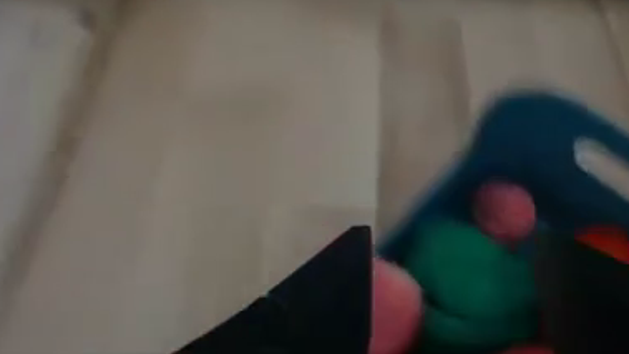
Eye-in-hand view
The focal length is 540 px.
Is it more than 0.03 m from the camera to the spot at pixel x=228, y=344? Return a boolean.
=> True
Estimate depth: the spot at pixel x=243, y=118. Measure in m. No need to be exact. Just the number.
=> 0.26
Which one is closer to the lens, the spot at pixel x=88, y=9 or the spot at pixel x=565, y=316, in this image?
=> spot at pixel x=565, y=316
Does the spot at pixel x=588, y=17 appear closer to the camera than the spot at pixel x=102, y=206 in this picture? Return a boolean.
=> False
I need the actual distance from the spot at pixel x=102, y=206 to the spot at pixel x=228, y=344, not the on-screen one. Measure in m. No need to be exact. Just the number.
=> 0.18
Quick one: depth of the spot at pixel x=372, y=35? Measure in m. No need to be exact. Just the number.
=> 0.29
Now find how far the spot at pixel x=243, y=118 is from the spot at pixel x=565, y=316. Measure in m. No need to be exact. Just the number.
=> 0.19
